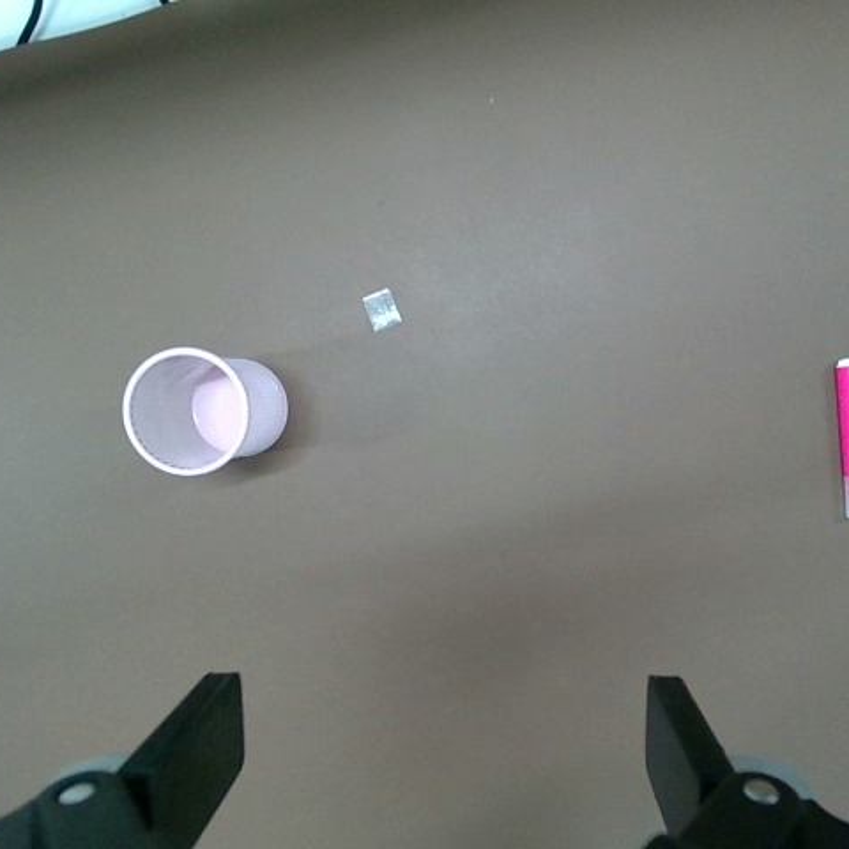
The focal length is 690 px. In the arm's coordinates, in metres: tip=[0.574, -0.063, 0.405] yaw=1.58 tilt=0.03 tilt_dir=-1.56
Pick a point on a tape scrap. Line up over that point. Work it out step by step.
Tape scrap: at (384, 310)
Where the gripper would land: (495, 463)
Error right in the picture ≈ -0.089 m
Error up in the picture ≈ 0.128 m
Picture right, in the arm's axes = (cos(yaw), sin(yaw)) = (cos(1.58), sin(1.58)) = (-0.009, 1.000)
Picture up, in the arm's axes = (-sin(yaw), cos(yaw)) = (-1.000, -0.009)
Move = error right × picture right + error up × picture up = -0.089 × (-0.009, 1.000) + 0.128 × (-1.000, -0.009) = (-0.127, -0.090) m
Goal = tip + move = (0.574, -0.063) + (-0.127, -0.090) = (0.447, -0.153) m
Distance to move = √((-0.127)² + (-0.090)²) = 0.156 m
Lined up before moving (within 0.02 m)? 0.156 ≥ 0.02, so no
